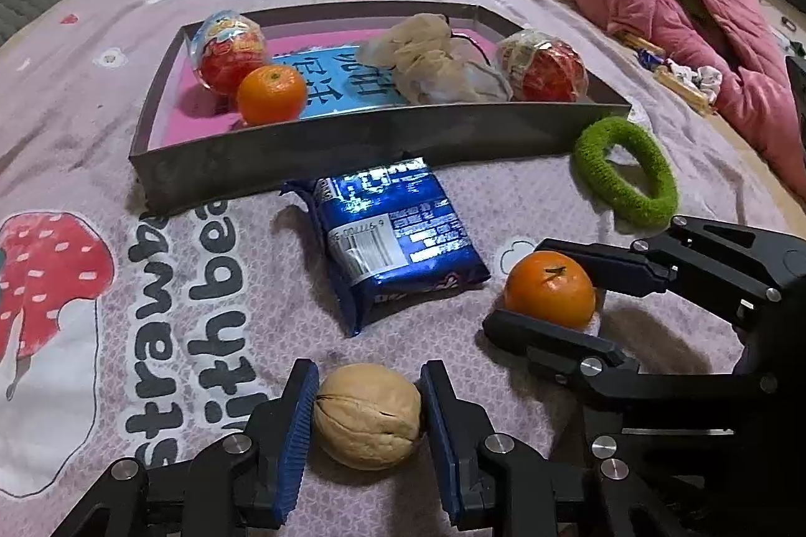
> Suppose the mandarin at (x=551, y=288) stays put and the blue snack packet at (x=401, y=242) gets nudged toward it. Seen from the camera, does the blue snack packet at (x=401, y=242) slide right or left?
A. left
B. right
B
> With x increasing toward the image's left edge, which of the mandarin at (x=551, y=288) or the blue snack packet at (x=401, y=242) has the smaller x?
A. the mandarin
B. the blue snack packet
A
> Which would take more wrapping paper to cover completely, the blue snack packet at (x=401, y=242) or the walnut?
A. the walnut
B. the blue snack packet
B
> Two boxes are each made to snugly fit one item, the walnut or the blue snack packet at (x=401, y=242). Which box is made for the blue snack packet at (x=401, y=242), the bigger box or the smaller box?
A. the bigger box
B. the smaller box
A
> With +z pointing forward from the camera, does the blue snack packet at (x=401, y=242) have the lesser z coordinate compared with the walnut?
A. yes
B. no
B
> Sweeping a ruler's edge bottom-to-top across the picture, which object does it meet first, the mandarin at (x=551, y=288) or the walnut?
A. the walnut
B. the mandarin
A
